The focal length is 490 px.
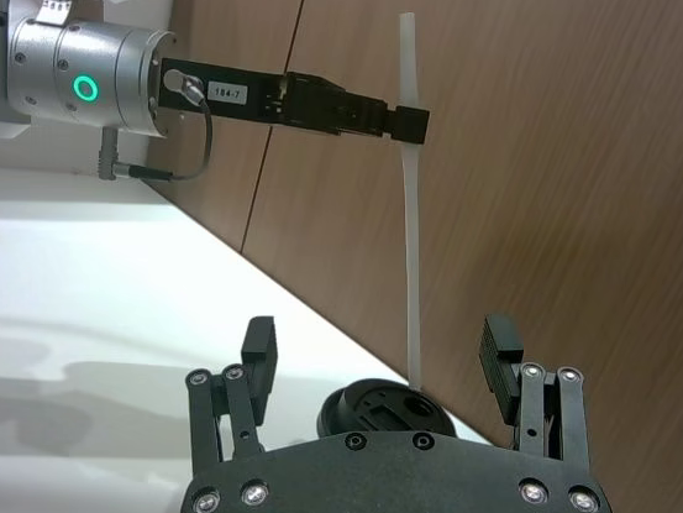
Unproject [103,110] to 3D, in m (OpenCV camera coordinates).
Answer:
(-0.132, -0.081, 0.269)

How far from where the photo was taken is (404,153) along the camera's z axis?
0.935ft

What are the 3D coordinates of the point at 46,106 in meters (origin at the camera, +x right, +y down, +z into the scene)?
(-0.166, -0.084, 0.273)

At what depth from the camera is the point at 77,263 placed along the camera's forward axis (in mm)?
620

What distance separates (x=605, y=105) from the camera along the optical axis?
0.407 m

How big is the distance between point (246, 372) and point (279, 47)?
0.693 meters

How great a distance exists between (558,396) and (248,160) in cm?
72.4

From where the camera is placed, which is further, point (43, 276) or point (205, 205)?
point (205, 205)

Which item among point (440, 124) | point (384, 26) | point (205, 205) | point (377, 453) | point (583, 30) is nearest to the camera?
point (377, 453)

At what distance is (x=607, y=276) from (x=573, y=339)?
0.063 m

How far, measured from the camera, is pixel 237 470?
0.117 meters

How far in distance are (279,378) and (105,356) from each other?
0.548 feet

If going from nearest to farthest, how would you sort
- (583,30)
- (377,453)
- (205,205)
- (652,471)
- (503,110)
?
(377,453), (652,471), (583,30), (503,110), (205,205)

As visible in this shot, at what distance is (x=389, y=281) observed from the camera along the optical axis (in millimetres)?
572

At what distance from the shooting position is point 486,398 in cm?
48.4

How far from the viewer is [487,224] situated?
1.582 ft

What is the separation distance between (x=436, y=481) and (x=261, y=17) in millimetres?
816

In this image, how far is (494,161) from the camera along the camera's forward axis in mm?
479

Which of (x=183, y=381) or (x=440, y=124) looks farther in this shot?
(x=440, y=124)

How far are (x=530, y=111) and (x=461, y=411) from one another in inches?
12.07

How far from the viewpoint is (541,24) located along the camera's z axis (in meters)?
0.448

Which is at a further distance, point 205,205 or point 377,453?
point 205,205

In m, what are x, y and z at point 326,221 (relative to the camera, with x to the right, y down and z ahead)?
(-0.020, -0.046, 0.652)
